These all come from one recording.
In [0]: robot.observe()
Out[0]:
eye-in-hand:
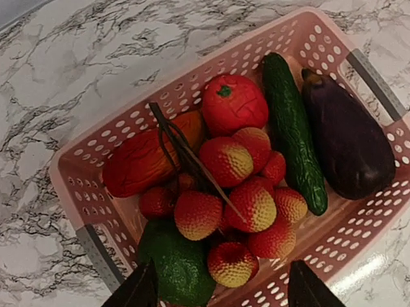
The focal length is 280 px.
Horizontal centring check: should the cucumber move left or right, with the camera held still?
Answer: left
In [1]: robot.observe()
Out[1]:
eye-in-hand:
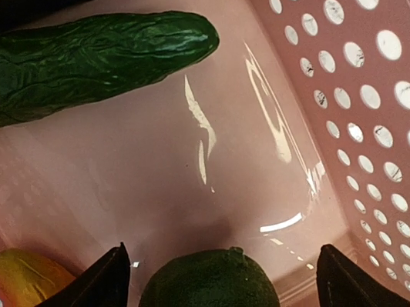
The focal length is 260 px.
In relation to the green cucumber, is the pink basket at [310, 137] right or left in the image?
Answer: right
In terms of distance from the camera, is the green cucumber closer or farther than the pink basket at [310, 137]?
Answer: closer
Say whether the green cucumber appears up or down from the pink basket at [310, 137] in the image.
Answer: up
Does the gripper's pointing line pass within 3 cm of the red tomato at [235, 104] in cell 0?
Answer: yes
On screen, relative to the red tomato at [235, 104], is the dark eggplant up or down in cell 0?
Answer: down
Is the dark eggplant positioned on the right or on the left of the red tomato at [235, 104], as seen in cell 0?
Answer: right
